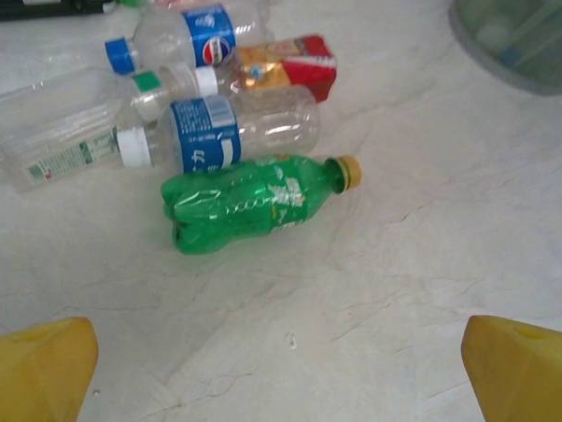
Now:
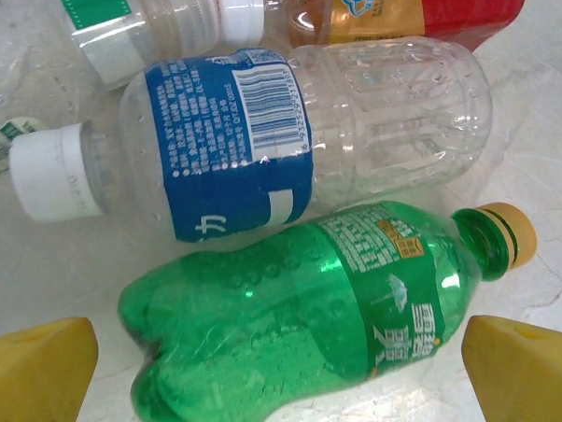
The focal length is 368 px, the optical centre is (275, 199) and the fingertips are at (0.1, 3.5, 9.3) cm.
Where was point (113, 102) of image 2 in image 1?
[153, 125]
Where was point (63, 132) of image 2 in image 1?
[137, 129]
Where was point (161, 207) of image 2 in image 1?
[177, 148]
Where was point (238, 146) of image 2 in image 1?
[206, 121]
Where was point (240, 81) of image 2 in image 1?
[206, 102]
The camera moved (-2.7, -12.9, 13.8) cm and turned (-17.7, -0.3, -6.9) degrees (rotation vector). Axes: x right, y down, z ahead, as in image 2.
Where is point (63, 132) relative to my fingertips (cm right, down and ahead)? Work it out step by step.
In image 1: (137, 129)
Lens distortion: small
Without the rotation = (137, 129) rotated by (17.7, 0.3, 6.9) degrees = (140, -19)
Parallax in y = -19 − 132 = -151 px
Pixels from centre = -19 − 199 = -218 px
Depth = (focal length × move down − pixels from centre × move ahead) / parallax = (368 × (-12.9) − (-218) × 13.8) / (-151) = (-4747.2 − (-3008.4)) / (-151) = -1738.8 / (-151) = 11.5 cm
Right of the camera = (x − centre x) × depth / focal length = (63 − 275) × 11.5 / 368 = -6.6 cm
Down from the camera = (y − centre y) × depth / focal length = (132 − 199) × 11.5 / 368 = -2.1 cm
Offset = (right, down, depth) − fingertips = (-6.6, -2.1, 11.5) − (0.1, 3.5, 9.3) = (-6.7, -5.6, 2.2) cm
Between the fingers? no
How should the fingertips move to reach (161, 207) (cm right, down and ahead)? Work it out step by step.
In image 1: (177, 148)
Lens distortion: small
Without the rotation = (177, 148) rotated by (17.7, 0.3, 6.9) degrees = (184, 10)
Parallax in y = 10 − 207 = -197 px
Pixels from centre = 10 − 199 = -189 px
Depth = (focal length × move down − pixels from centre × move ahead) / parallax = (368 × (-12.9) − (-189) × 13.8) / (-197) = (-4747.2 − (-2608.2)) / (-197) = -2139 / (-197) = 10.9 cm
Right of the camera = (x − centre x) × depth / focal length = (161 − 275) × 10.9 / 368 = -3.4 cm
Down from the camera = (y − centre y) × depth / focal length = (207 − 199) × 10.9 / 368 = 0.2 cm
Offset = (right, down, depth) − fingertips = (-3.4, 0.2, 10.9) − (0.1, 3.5, 9.3) = (-3.5, -3.3, 1.6) cm
Between the fingers? no
